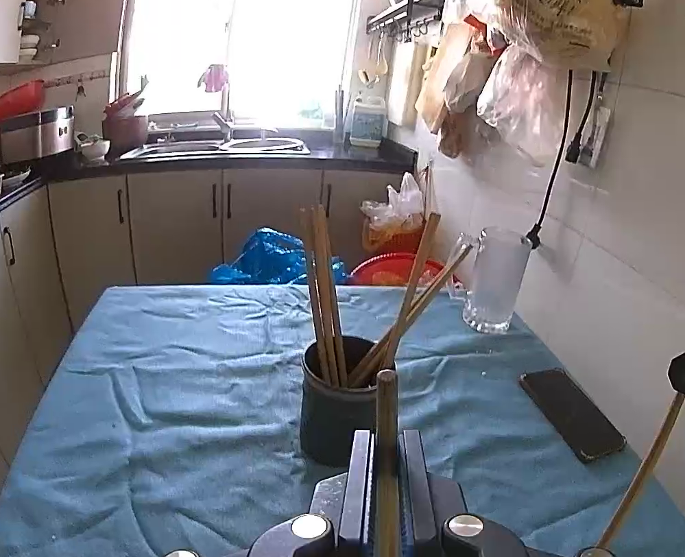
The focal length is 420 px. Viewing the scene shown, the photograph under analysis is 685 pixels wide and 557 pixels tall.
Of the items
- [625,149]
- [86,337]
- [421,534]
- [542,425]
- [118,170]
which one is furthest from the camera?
[118,170]

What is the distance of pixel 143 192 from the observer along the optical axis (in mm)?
1427

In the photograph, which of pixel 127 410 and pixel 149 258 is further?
pixel 149 258

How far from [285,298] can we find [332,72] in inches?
65.44

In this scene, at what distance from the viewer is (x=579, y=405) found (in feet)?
1.530

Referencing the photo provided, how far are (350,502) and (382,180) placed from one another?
1558 millimetres

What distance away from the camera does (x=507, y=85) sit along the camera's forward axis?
0.724 m

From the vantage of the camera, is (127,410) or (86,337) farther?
(86,337)

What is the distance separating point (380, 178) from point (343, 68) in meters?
0.756

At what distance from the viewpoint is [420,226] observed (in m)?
1.415

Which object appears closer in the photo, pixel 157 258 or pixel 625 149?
pixel 625 149

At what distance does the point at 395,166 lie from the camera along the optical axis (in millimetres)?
1561

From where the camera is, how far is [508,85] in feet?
2.376

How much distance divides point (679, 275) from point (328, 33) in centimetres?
192.6

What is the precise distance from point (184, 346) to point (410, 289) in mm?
325

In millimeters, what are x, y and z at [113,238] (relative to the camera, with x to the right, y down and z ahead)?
(-892, -179, 1470)

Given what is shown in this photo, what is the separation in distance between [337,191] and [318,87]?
2.489 feet

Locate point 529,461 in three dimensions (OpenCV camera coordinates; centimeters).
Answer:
(19.9, 19.3, 38.8)

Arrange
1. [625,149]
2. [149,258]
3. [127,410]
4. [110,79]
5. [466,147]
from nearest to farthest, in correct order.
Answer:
[127,410] < [625,149] < [466,147] < [149,258] < [110,79]

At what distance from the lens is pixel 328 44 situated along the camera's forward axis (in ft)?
6.171

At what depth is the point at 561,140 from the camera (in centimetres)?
71.8

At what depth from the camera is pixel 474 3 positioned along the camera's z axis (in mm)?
629

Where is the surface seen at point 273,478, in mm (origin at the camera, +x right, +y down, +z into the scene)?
(-67, 180, 353)
